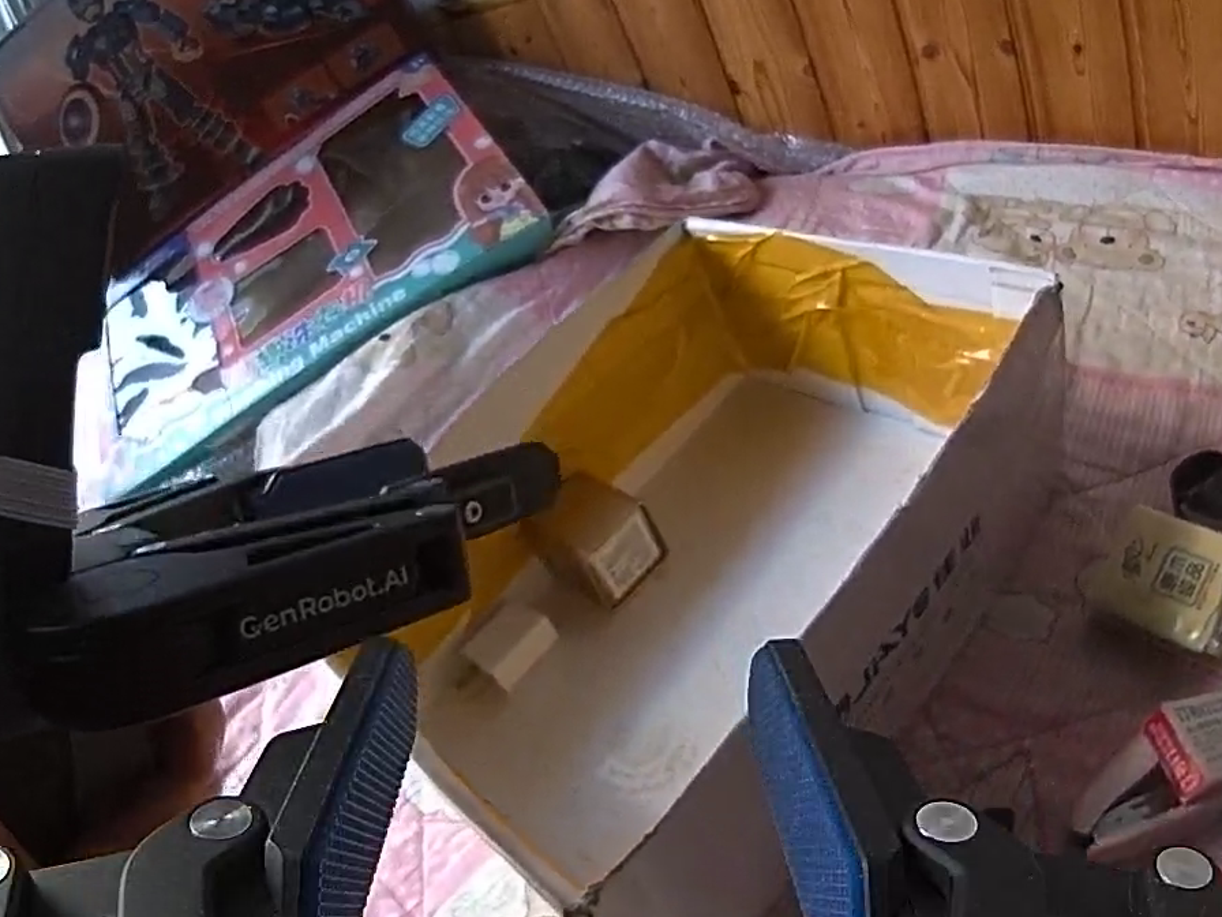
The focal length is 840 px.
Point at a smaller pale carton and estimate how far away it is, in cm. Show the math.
Pixel: (512, 646)
Edges: (481, 676), (539, 611)
Size in the image = √((539 - 481)² + (676 - 611)²) = 87 px
Physical size ≈ 4.5 cm
Depth = focal length · physical size / size in the image = 840 · 4.5 / 87 = 43.4 cm
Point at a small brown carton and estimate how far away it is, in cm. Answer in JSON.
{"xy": [610, 543], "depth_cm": 41.6}
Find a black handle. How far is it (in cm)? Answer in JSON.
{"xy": [150, 575], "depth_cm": 13.1}
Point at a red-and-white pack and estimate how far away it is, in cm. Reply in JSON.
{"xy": [1214, 732], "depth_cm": 22.0}
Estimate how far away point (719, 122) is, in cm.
73.8
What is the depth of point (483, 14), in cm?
82.0
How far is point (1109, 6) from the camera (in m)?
0.451
